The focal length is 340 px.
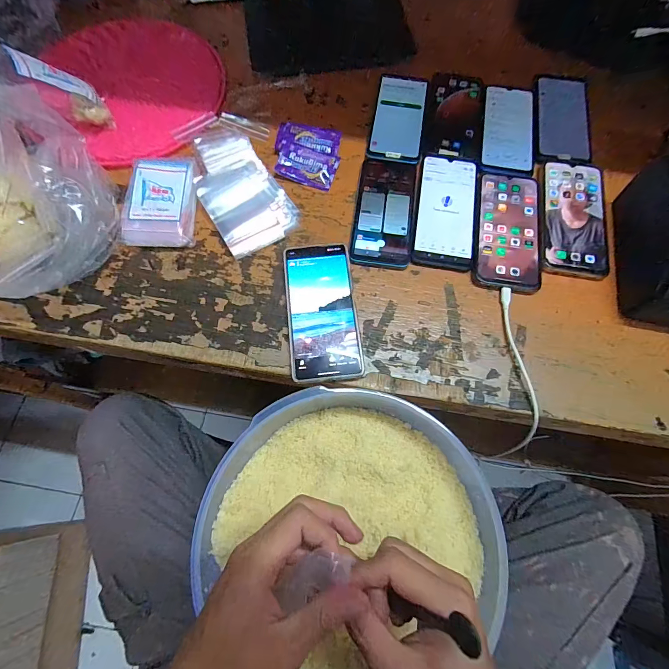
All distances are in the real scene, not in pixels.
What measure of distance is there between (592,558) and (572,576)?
0.04 meters

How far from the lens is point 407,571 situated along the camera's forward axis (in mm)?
224

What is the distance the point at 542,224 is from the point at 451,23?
37.8cm

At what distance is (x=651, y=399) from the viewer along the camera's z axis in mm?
372

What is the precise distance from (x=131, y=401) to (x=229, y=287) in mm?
234

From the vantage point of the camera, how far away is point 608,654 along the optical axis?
90.3 cm

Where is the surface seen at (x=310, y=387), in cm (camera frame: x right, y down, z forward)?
(-2.6, 5.7, 37.1)

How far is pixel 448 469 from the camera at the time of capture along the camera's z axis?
0.39 m

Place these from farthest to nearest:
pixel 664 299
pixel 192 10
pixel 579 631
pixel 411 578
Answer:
1. pixel 192 10
2. pixel 579 631
3. pixel 664 299
4. pixel 411 578

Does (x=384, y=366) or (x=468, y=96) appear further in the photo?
(x=468, y=96)

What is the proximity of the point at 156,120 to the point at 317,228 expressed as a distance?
28.5 cm

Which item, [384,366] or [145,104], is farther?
[145,104]

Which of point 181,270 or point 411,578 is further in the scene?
point 181,270

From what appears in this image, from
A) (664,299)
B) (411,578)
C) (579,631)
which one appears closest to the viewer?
(411,578)

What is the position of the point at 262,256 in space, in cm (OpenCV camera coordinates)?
(-9.0, -9.8, 42.7)

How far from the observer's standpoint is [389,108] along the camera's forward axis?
1.624 ft

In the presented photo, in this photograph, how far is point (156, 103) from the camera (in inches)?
19.27

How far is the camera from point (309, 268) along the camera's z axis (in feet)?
1.35

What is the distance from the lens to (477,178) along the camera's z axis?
459 millimetres

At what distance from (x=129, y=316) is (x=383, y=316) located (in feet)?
0.98

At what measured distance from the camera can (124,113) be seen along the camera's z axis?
1.560ft

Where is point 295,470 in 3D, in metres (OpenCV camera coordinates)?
(-0.044, 0.157, 0.394)

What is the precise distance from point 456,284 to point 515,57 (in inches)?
16.53
